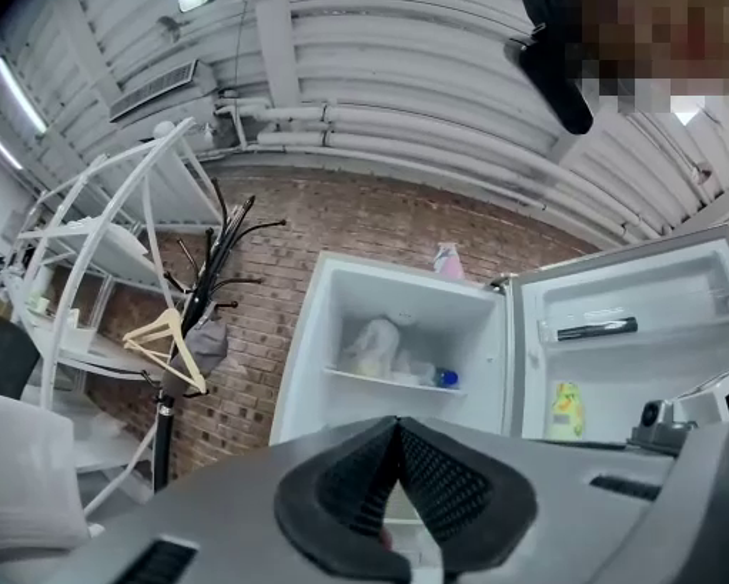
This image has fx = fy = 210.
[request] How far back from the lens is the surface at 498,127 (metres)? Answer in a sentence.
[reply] The range from the camera to the surface at 498,127 is 1.118 metres.
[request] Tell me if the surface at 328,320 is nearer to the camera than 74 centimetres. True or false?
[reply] True
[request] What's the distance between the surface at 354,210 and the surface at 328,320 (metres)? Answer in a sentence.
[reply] The distance of the surface at 354,210 from the surface at 328,320 is about 0.960 metres.
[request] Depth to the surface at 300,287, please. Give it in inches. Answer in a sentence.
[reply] From the lens, the surface at 300,287 is about 44.2 inches away.
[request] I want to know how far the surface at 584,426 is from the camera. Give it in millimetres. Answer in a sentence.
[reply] The surface at 584,426 appears at a camera distance of 193 millimetres.
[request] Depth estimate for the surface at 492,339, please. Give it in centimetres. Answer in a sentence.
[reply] The range from the camera to the surface at 492,339 is 45.3 centimetres.
